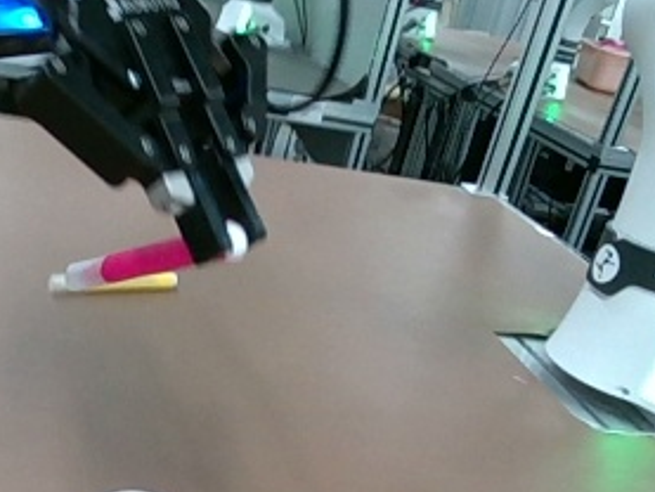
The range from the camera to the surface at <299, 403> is 75.1 cm.
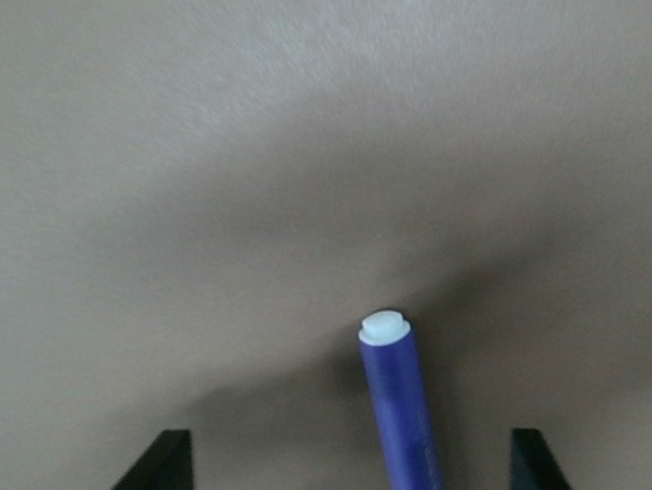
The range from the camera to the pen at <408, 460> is 16.9 cm.
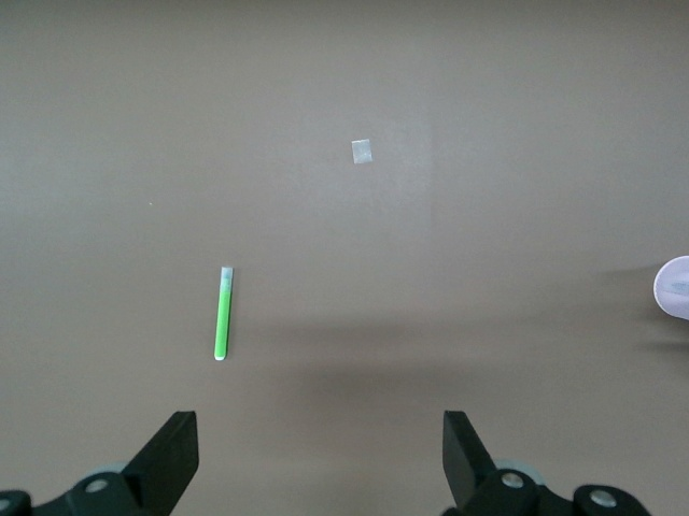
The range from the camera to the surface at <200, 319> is 59.0 cm.
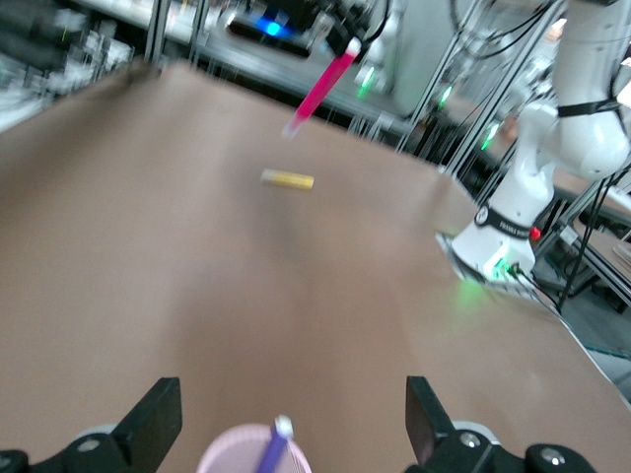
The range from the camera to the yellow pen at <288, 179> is 91.5 cm.
